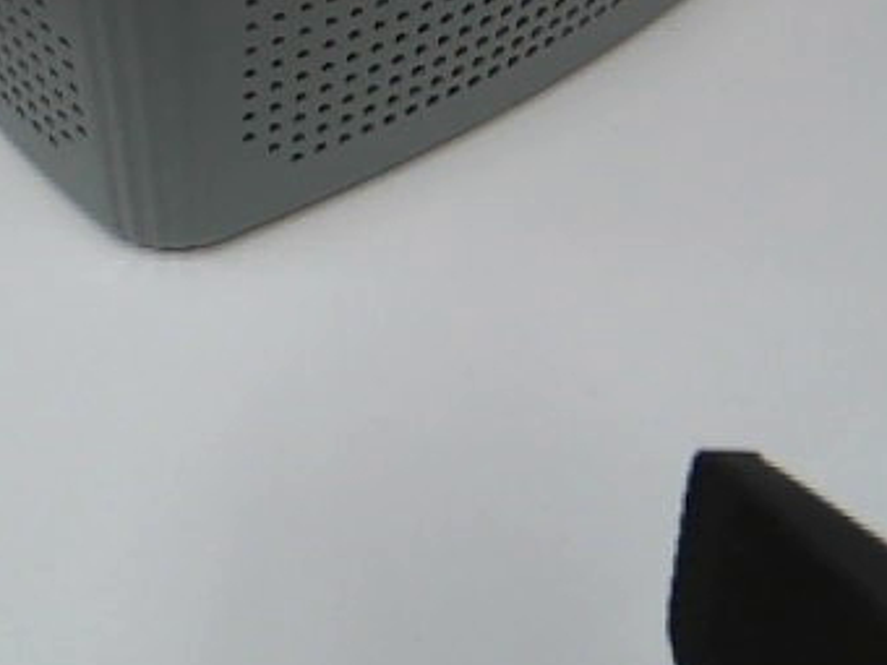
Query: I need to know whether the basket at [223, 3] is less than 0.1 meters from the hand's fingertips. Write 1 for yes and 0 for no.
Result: 0
